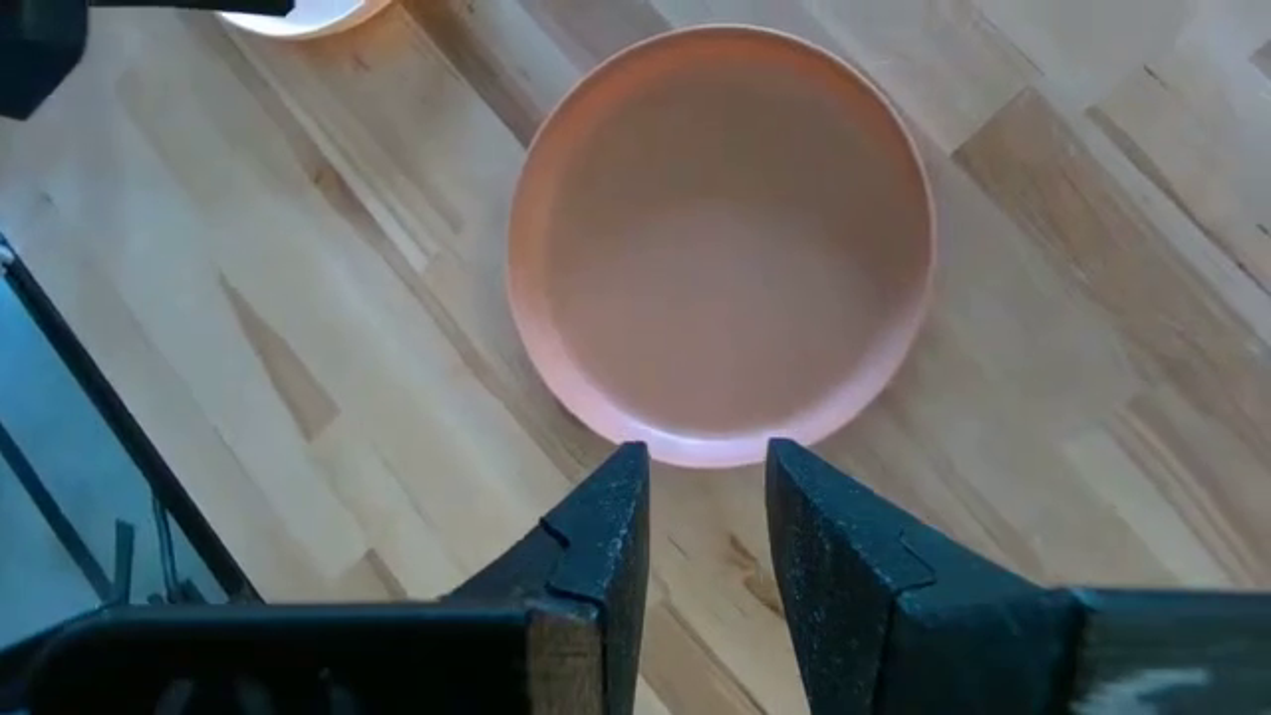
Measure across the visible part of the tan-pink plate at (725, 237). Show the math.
True span ≈ 18.8 cm
Edges: (509, 247), (936, 247)
Span in pixels = 936 - 509 = 427 px
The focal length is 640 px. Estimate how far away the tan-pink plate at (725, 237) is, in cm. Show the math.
Distance from the camera = focal length * true span / span in pixels = 640 * 18.8 / 427 = 28.2 cm
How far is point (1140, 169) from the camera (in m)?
0.241
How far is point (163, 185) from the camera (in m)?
0.388
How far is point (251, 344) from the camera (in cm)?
38.1
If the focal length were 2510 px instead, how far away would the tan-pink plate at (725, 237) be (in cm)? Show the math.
Distance from the camera = focal length * true span / span in pixels = 2510 * 18.8 / 427 = 110.5 cm
